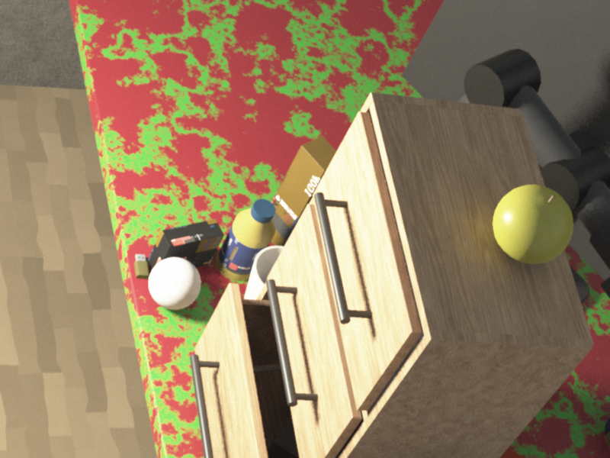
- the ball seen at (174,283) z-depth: 6.9 ft.
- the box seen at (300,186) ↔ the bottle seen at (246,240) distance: 0.3 ft.
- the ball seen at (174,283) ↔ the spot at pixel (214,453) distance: 0.8 ft.
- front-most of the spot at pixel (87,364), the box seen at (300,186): The box seen at (300,186).
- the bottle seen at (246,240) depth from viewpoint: 7.1 ft.
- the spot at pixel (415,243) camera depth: 5.5 ft.
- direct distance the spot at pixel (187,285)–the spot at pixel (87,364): 3.8 ft.
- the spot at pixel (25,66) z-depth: 11.6 ft.
